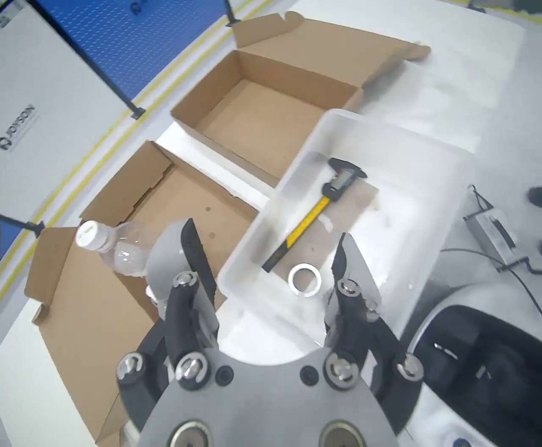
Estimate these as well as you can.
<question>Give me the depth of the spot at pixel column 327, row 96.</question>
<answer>382 mm</answer>
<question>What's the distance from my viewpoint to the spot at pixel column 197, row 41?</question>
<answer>2012 mm</answer>
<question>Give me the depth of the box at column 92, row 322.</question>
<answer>334 mm</answer>
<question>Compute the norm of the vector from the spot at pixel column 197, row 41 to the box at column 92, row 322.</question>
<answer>2770 mm</answer>
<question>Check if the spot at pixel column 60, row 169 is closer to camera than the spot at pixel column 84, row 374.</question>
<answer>no</answer>
